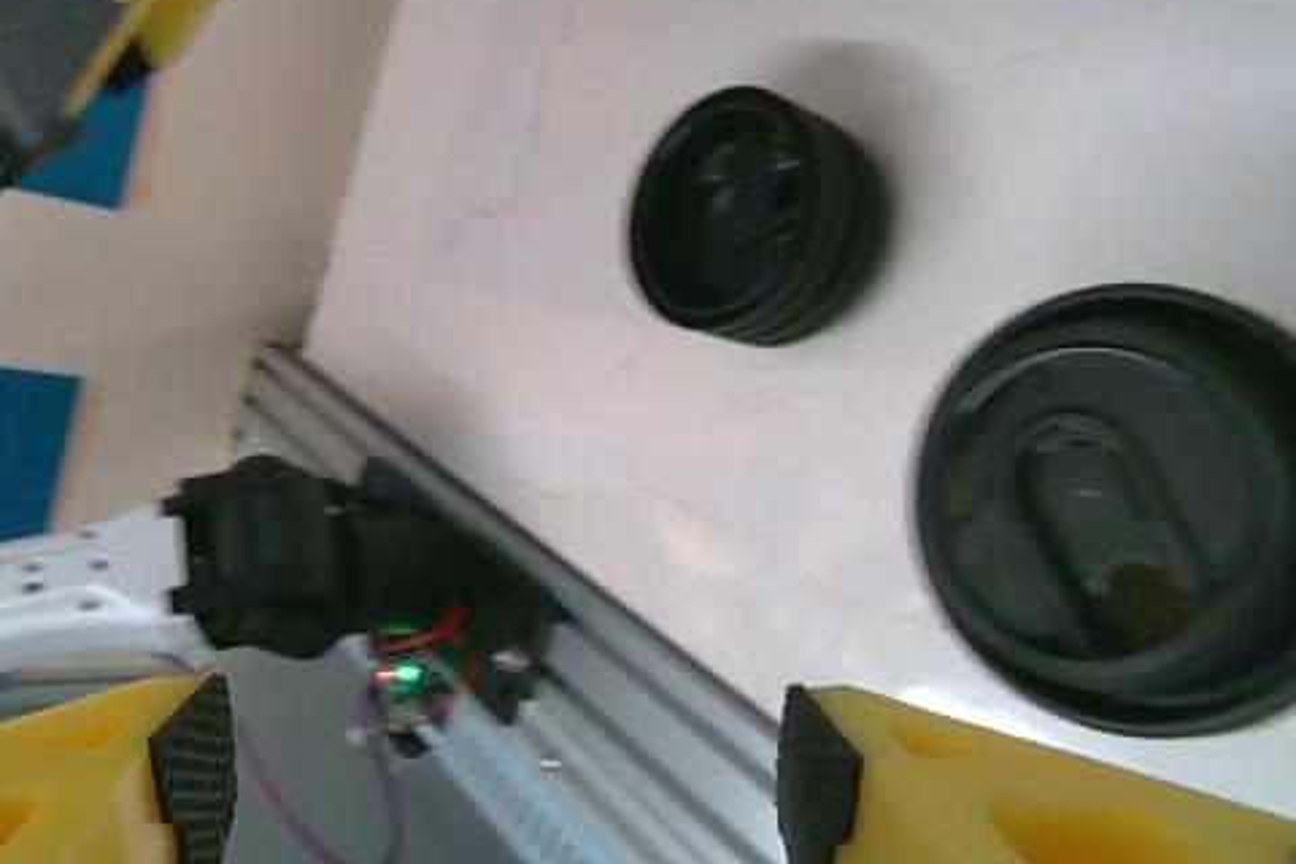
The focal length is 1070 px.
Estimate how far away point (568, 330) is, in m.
0.529
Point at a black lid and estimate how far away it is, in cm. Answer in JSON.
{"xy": [1140, 468], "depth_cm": 19.9}
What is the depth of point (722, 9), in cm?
47.4
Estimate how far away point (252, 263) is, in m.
0.809
